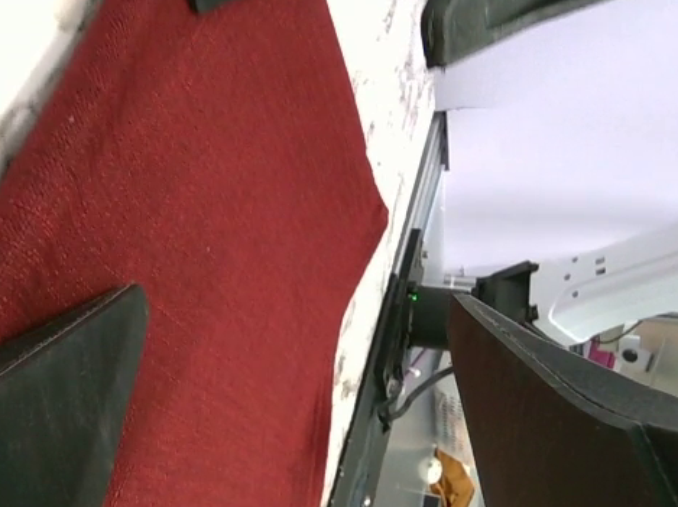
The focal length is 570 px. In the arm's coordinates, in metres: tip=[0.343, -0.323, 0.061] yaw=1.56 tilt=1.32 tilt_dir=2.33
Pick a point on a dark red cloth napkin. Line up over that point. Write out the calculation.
Dark red cloth napkin: at (190, 165)
Spot straight below the gripper: (155, 295)
Error right in the image ≈ 0.020 m
Error up in the image ≈ 0.037 m
Image right, in the arm's axes = (cos(yaw), sin(yaw)) = (cos(1.56), sin(1.56)) = (0.011, 1.000)
Image up, in the arm's axes = (-sin(yaw), cos(yaw)) = (-1.000, 0.011)
Move = error right × image right + error up × image up = 0.020 × (0.011, 1.000) + 0.037 × (-1.000, 0.011) = (-0.037, 0.020) m
Target = tip + move = (0.343, -0.323) + (-0.037, 0.020) = (0.306, -0.303) m
Length of the move = √((-0.037)² + 0.020²) = 0.042 m
Already lined up (within 0.02 m)? 0.042 ≥ 0.02, so no
